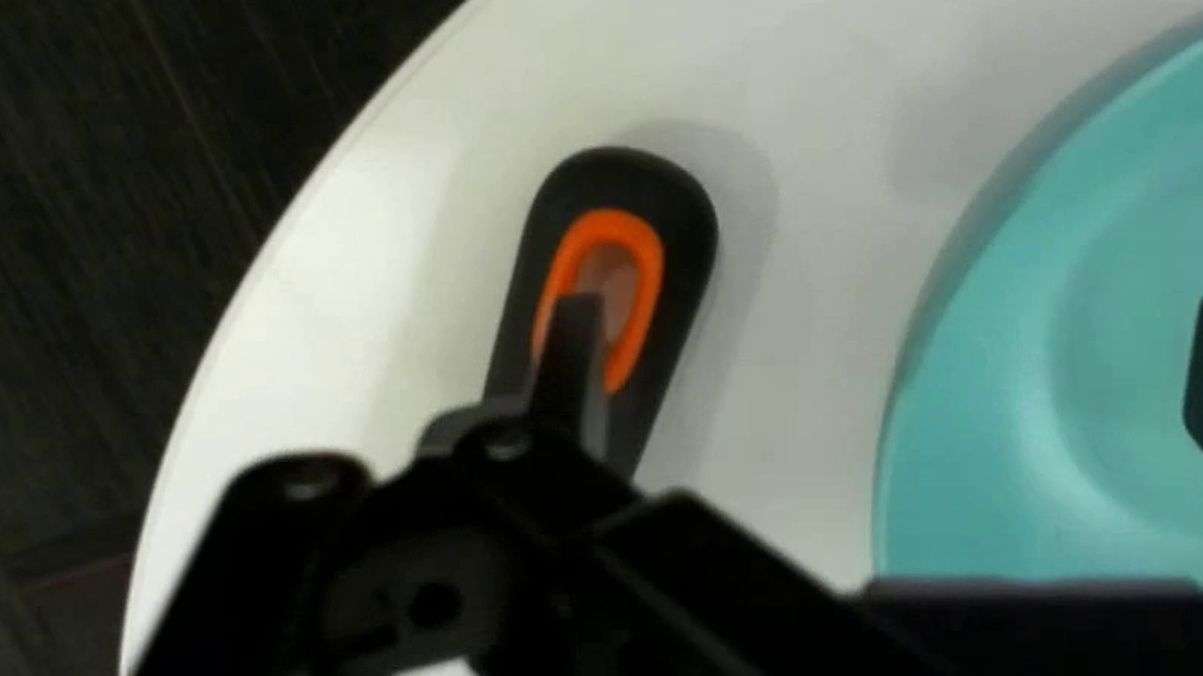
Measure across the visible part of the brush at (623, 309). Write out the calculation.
Real size ≈ 3.6 cm
Edge pixels: (513, 268), (689, 334)
Apparent size = sqrt((689 - 513)^2 + (334 - 268)^2) = 188 px
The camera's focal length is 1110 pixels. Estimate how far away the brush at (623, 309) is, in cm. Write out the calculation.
Distance from the camera = focal length * real size / apparent size = 1110 * 3.6 / 188 = 21.3 cm
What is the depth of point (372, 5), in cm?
94.6
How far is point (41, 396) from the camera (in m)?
1.079
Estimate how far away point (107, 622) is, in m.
1.149
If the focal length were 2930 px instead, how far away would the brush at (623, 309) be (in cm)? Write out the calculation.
Distance from the camera = focal length * real size / apparent size = 2930 * 3.6 / 188 = 56.1 cm
